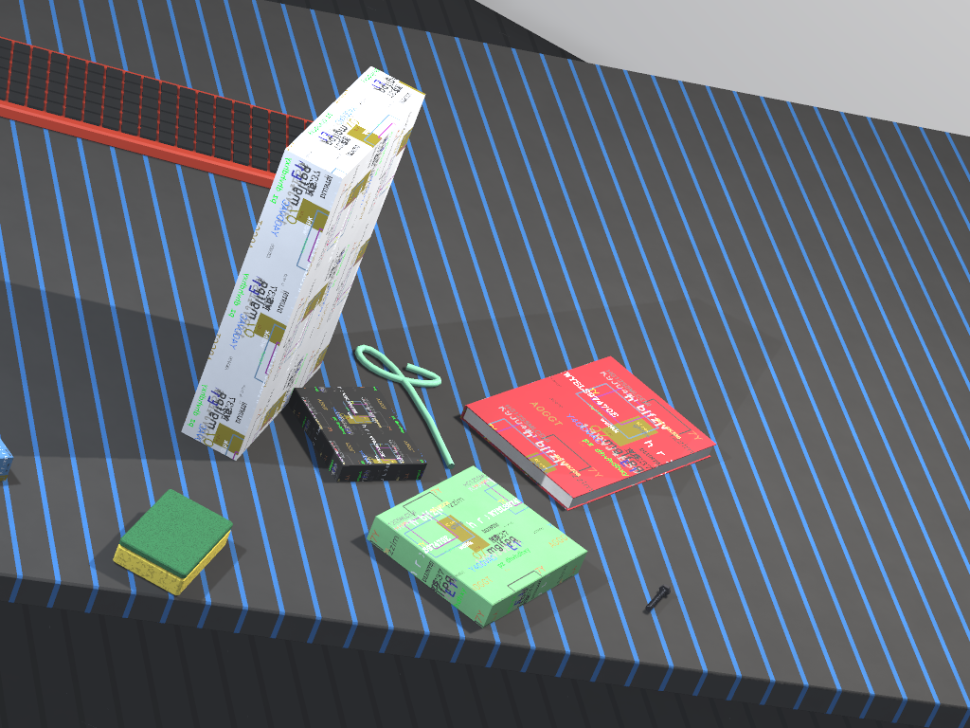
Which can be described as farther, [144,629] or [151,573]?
[144,629]

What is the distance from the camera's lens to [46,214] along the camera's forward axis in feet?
12.648

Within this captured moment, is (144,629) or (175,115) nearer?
(175,115)

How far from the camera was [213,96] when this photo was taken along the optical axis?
409.9 cm

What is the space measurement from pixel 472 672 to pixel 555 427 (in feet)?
3.195

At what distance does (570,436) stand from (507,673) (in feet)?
3.262

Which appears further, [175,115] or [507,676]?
[507,676]

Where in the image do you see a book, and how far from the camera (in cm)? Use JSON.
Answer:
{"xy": [587, 432], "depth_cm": 383.4}

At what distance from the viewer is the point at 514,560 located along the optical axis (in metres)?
3.606

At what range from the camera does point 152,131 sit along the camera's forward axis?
4006mm

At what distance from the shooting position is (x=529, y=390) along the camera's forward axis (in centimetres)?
385.9

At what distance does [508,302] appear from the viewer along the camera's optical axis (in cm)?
400.3

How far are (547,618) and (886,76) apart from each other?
2.388m

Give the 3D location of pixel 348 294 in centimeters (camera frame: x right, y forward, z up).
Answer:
(-12.6, 375.2, 6.4)

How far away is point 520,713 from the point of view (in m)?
4.714

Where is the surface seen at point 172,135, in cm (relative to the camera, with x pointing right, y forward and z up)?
(-30.7, 401.3, 22.5)

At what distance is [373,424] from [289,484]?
0.123 meters

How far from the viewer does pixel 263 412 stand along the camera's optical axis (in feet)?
11.969
